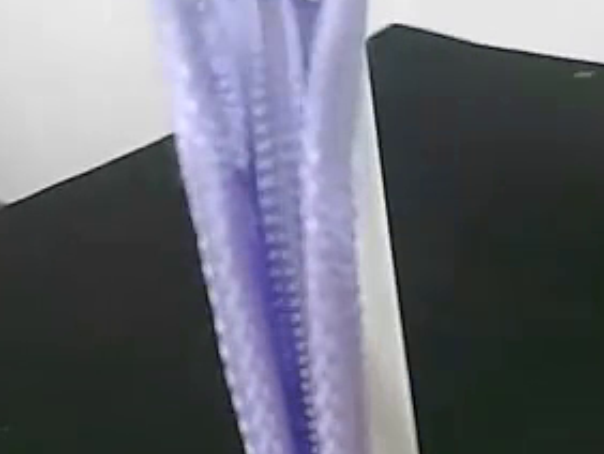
What's the depth to pixel [455, 219], in mm? Digits only. 392
Which one is more distant from the lens: pixel [31, 230] or pixel [43, 425]? pixel [31, 230]
If I'm looking through this camera, how far away is pixel [425, 397], in mm? Digits only. 324
Depth of pixel [530, 225] from the viewer, in mm? Digits only. 384
In this picture, how far from the camera is pixel [557, 129], in mm? Digits only. 431
Tell me if pixel [497, 234] is nearer to the camera than 200 mm. no
